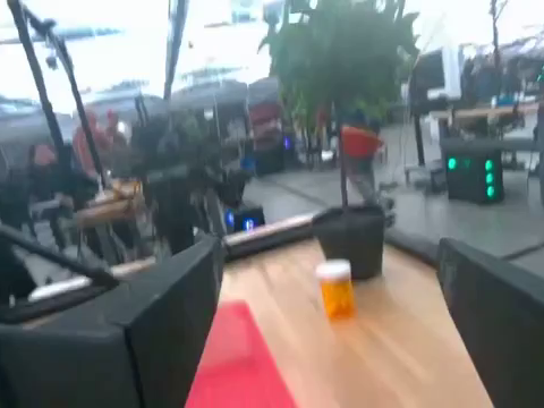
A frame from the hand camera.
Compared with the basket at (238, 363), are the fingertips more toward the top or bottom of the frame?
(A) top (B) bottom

(A) top

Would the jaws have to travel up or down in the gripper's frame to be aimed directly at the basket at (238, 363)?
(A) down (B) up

(A) down

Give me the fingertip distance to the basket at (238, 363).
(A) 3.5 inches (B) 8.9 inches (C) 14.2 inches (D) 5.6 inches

(C) 14.2 inches

